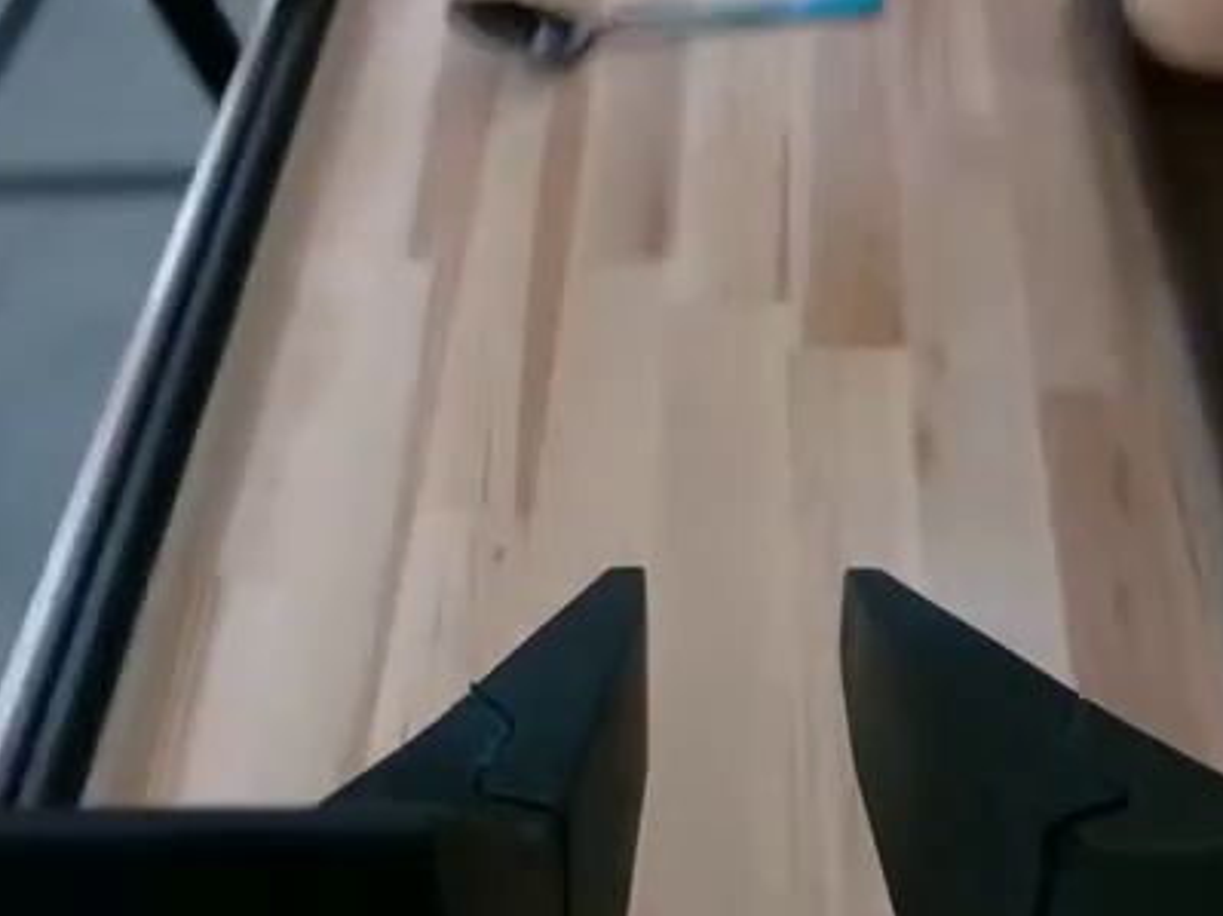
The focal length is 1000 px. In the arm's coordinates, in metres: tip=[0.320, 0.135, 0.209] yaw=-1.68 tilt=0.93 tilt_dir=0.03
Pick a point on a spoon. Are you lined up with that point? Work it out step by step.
Spoon: pixel (516, 22)
Spot straight below the gripper: (836, 902)
Error right in the picture ≈ -0.115 m
Error up in the picture ≈ 0.377 m
Picture right, in the arm's axes = (cos(yaw), sin(yaw)) = (cos(-1.68), sin(-1.68)) = (-0.109, -0.994)
Picture up, in the arm's axes = (-sin(yaw), cos(yaw)) = (0.994, -0.109)
Move = error right × picture right + error up × picture up = -0.115 × (-0.109, -0.994) + 0.377 × (0.994, -0.109) = (0.387, 0.073) m
Goal = tip + move = (0.320, 0.135) + (0.387, 0.073) = (0.707, 0.208) m
Distance to move = √(0.387² + 0.073²) = 0.394 m
Lined up (within 0.02 m)? 0.394 ≥ 0.02, so no
